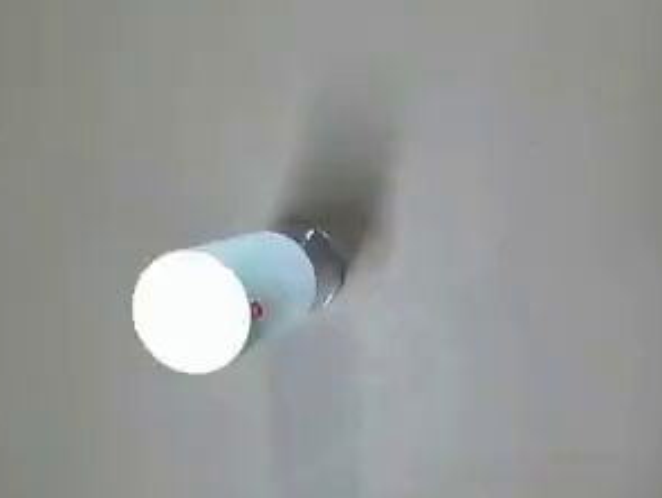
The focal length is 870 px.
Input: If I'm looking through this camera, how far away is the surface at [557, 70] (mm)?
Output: 541
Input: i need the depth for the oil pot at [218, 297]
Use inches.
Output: 16.6
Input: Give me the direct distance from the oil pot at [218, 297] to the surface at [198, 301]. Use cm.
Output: 1.0
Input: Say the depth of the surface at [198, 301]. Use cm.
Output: 42.3
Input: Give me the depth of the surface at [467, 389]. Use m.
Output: 0.572
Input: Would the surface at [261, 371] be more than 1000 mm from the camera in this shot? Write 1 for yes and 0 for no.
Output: 0
